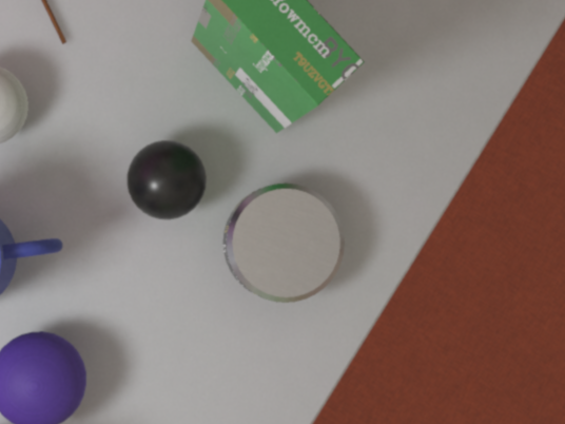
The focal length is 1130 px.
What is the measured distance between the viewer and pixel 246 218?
798 mm

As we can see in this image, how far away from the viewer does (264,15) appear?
65.9 cm

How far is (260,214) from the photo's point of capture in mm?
800

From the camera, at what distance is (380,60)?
2.789 feet

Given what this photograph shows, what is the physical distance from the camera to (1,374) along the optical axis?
0.75 m

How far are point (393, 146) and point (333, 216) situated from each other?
0.08 meters

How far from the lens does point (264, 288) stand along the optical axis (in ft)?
2.62

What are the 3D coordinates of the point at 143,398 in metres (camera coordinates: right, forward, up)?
(-0.101, 0.820, -0.136)

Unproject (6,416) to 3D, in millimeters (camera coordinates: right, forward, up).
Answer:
(-187, 757, -139)

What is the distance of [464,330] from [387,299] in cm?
83.4

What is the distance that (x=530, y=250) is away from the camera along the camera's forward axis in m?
1.67

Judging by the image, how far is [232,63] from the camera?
76.9 centimetres

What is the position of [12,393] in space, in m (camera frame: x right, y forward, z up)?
(-0.180, 0.745, -0.121)

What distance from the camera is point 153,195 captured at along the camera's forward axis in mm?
772
